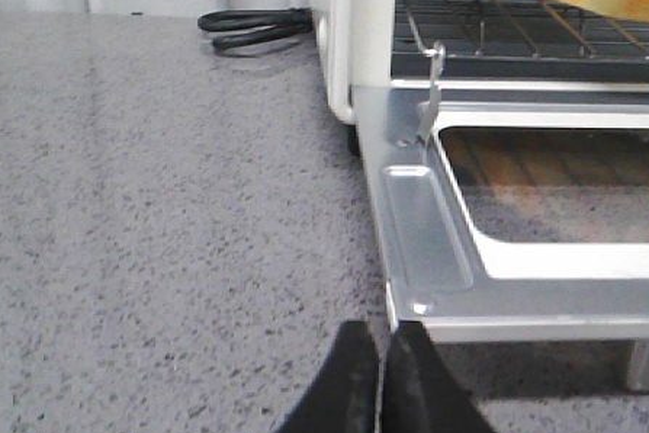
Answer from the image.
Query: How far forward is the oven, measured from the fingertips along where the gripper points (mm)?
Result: Approximately 185 mm
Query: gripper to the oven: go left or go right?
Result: Right
